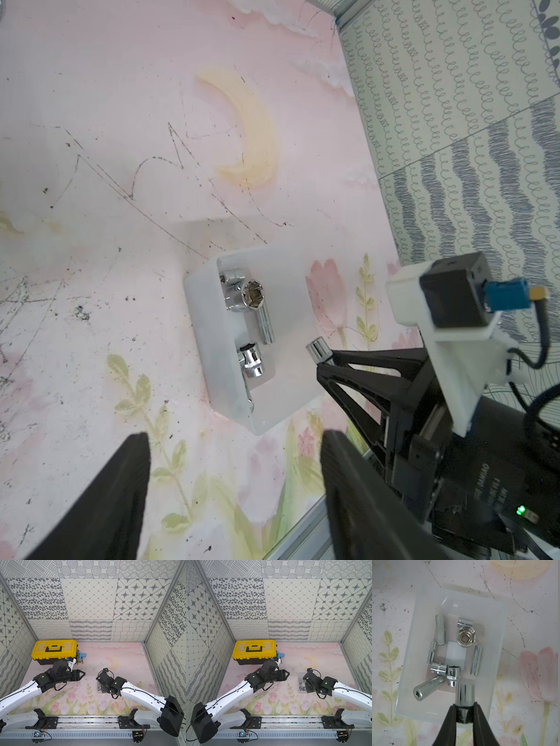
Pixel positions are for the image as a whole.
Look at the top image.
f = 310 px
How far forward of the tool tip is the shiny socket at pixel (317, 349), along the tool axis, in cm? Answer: The shiny socket at pixel (317, 349) is 16 cm ahead.
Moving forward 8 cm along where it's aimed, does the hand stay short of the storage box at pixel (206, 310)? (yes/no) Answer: yes
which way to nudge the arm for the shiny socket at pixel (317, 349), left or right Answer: Right, as far as I can tell.
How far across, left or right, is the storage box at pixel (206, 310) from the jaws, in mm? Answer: Approximately 26 mm left.
